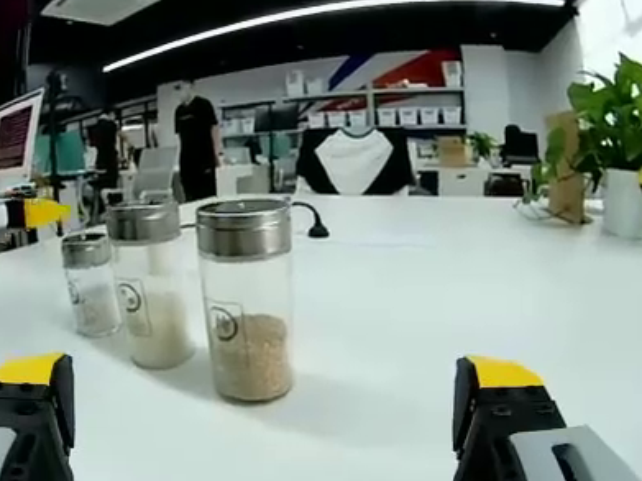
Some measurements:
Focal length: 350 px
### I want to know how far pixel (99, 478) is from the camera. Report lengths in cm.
Around 11.8 cm

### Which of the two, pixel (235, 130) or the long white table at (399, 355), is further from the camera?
Pixel (235, 130)

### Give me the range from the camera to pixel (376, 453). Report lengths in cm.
Around 16.1 cm

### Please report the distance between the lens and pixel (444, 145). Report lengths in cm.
Around 294.6 cm

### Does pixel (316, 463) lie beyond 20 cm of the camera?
No

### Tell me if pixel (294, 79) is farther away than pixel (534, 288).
Yes

